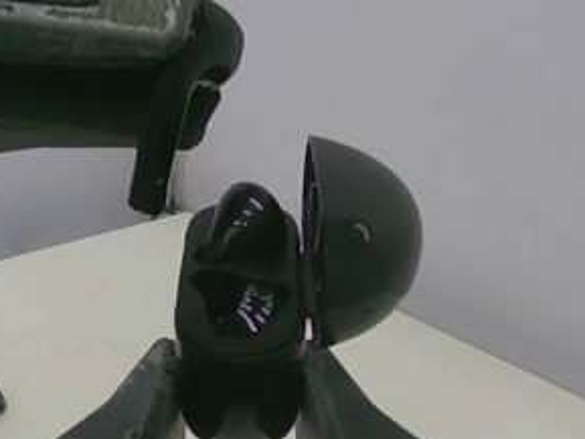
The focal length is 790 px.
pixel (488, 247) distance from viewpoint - 27 inches.
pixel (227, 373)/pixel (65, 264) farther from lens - Pixel (65, 264).
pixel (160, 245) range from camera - 32 inches.
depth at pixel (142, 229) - 34 inches.
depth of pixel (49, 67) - 5 inches.
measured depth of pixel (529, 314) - 27 inches.
